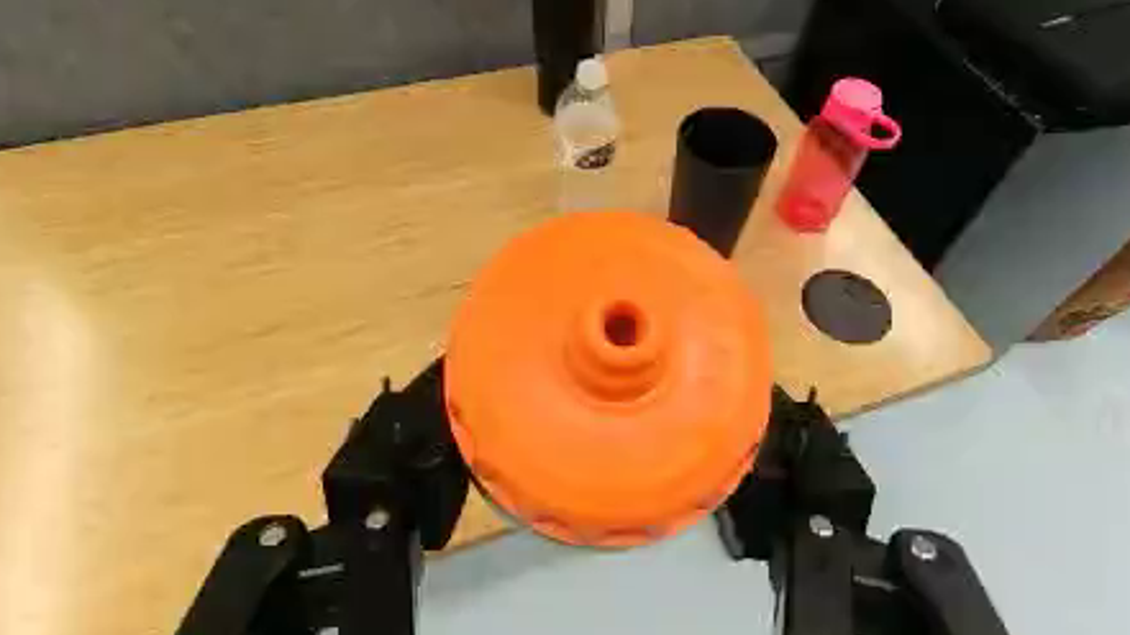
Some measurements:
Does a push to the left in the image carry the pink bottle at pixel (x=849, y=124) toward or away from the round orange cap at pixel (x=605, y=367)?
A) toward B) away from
A)
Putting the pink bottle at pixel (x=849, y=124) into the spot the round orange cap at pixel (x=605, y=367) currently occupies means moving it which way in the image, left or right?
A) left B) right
A)
